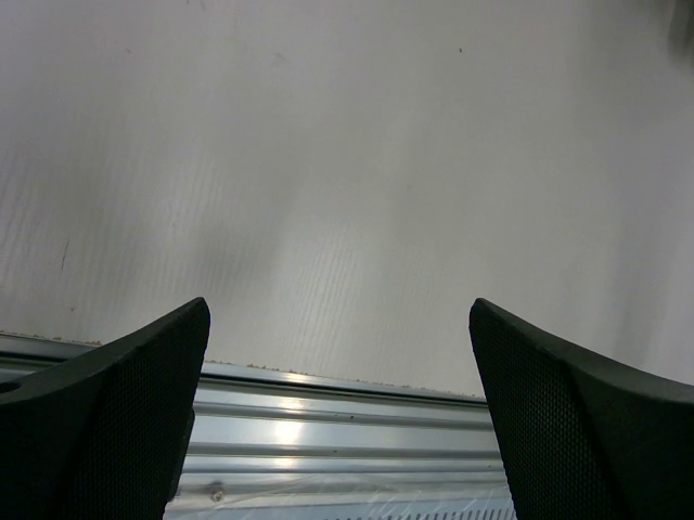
**Question:** 5cm: is the point at (644, 395) farther than that from the camera? Yes or no?
**Answer:** Yes.

**Question:** How far back from the point at (98, 441) is the point at (255, 398) along the optical axis (cm)?
**Answer:** 23.0cm.

**Question:** Tell me the distance between the camera and the point at (281, 372). I need it in cm.
**Answer:** 31.9cm.

**Question:** Estimate how far the point at (255, 398) lies from the point at (580, 91) in the physical scene. I need it in cm.
**Answer:** 42.6cm.

